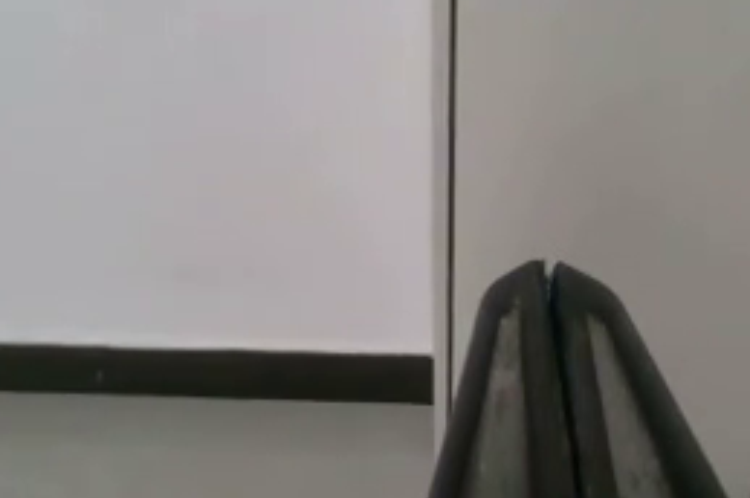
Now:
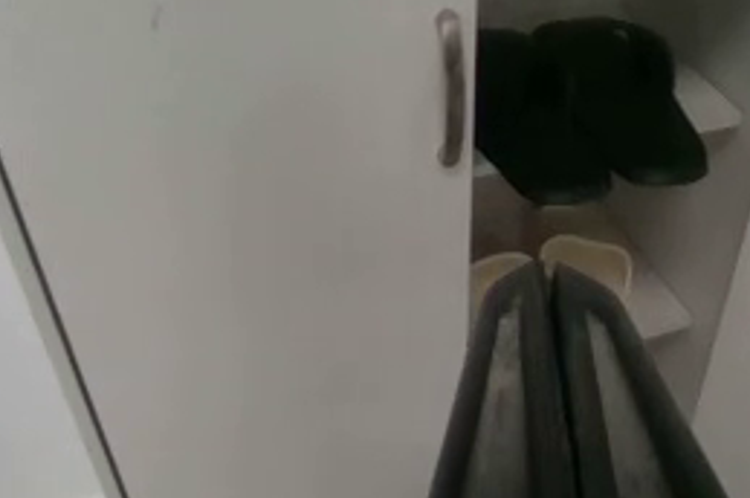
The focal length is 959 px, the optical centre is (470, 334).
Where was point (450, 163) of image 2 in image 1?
out of view
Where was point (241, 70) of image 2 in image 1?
out of view
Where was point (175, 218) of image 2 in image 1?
out of view
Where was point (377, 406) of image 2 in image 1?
[740, 269]
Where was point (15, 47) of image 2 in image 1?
out of view
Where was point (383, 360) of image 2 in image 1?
out of view
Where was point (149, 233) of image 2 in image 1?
out of view
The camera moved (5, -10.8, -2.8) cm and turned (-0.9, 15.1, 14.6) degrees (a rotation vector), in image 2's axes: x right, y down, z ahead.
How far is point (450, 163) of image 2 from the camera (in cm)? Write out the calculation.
Same point in image 1: out of view, so can't triangulate
Estimated depth: about 47.8 cm
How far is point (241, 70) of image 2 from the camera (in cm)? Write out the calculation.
Same point in image 1: out of view, so can't triangulate
Estimated depth: about 40.9 cm
